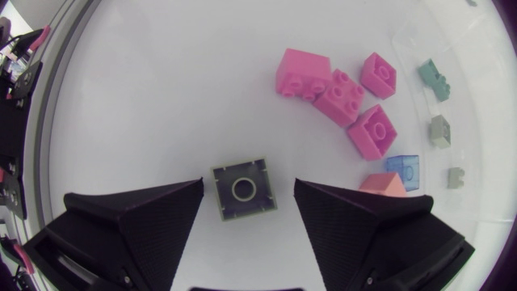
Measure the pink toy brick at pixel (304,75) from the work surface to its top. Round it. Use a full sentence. The pink toy brick at pixel (304,75) rises 3 centimeters from the work surface.
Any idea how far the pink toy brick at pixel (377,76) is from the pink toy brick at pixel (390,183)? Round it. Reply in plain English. Straight-line distance, the pink toy brick at pixel (377,76) to the pink toy brick at pixel (390,183): 9 centimeters.
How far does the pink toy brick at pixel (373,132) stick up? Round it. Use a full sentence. In this pose, the height of the pink toy brick at pixel (373,132) is 2 centimeters.
